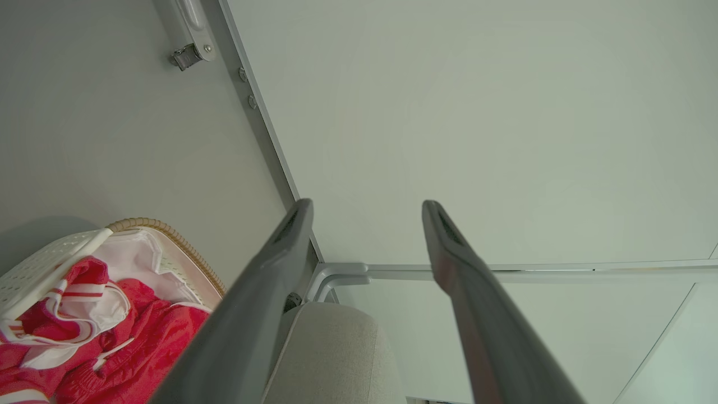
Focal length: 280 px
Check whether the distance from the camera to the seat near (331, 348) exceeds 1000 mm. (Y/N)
N

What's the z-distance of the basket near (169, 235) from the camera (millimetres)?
356 mm

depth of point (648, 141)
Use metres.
0.547 m

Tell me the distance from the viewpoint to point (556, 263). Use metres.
0.793 m

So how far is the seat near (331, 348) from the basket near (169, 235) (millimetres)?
447 mm

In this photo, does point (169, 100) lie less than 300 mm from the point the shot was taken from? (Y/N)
N

